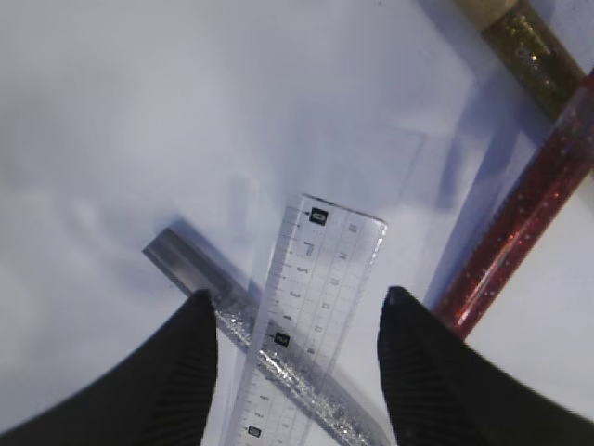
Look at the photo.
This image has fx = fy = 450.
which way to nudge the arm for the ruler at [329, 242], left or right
Right, I think.
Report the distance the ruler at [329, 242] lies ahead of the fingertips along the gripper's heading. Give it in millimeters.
44 millimeters.
